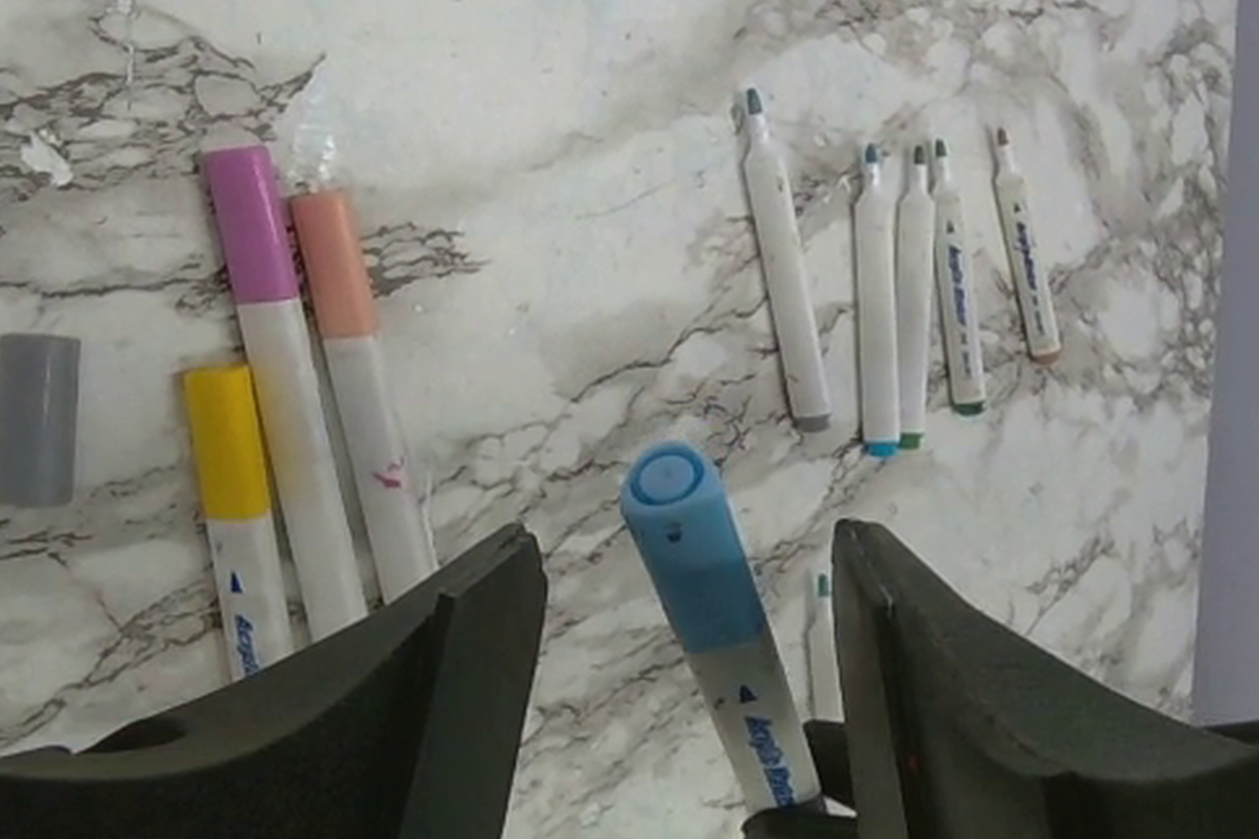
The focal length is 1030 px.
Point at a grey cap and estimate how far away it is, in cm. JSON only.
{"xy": [37, 366], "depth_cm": 17.7}
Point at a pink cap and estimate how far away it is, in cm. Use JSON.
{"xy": [241, 175], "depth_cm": 19.9}
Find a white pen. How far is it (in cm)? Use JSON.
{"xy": [762, 168], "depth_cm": 31.1}
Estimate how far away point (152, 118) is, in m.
0.194
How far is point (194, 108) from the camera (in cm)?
19.9
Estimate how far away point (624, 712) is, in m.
0.304
